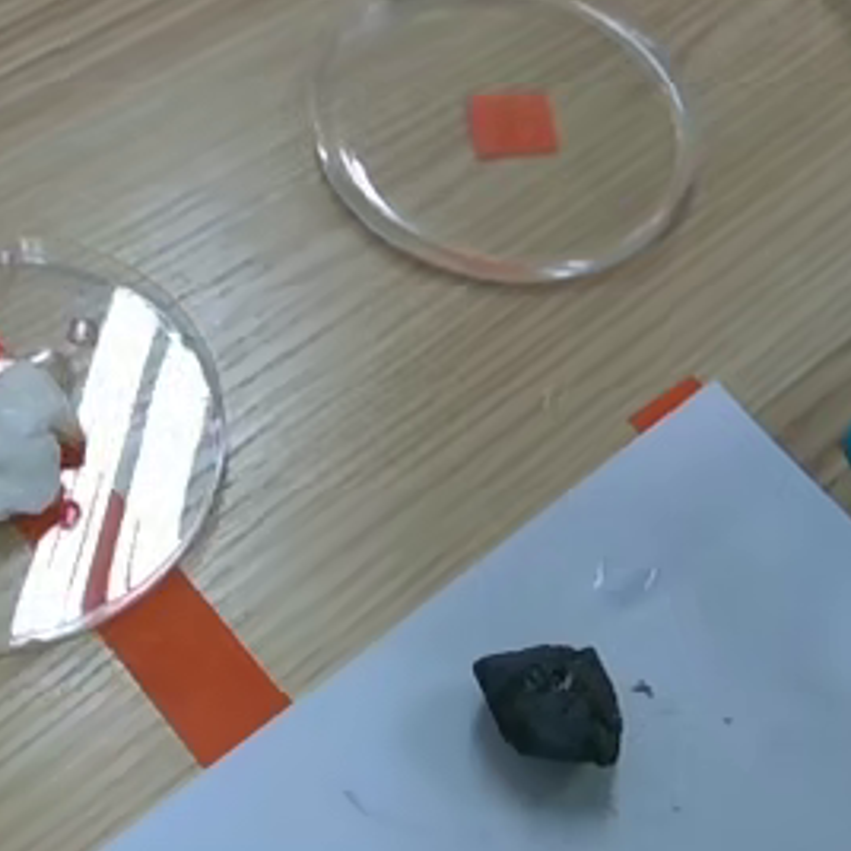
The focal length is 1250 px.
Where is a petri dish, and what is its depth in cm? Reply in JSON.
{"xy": [522, 207], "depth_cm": 28.7}
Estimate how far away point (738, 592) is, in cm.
24.3
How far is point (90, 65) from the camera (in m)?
0.303
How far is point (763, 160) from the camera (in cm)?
30.0
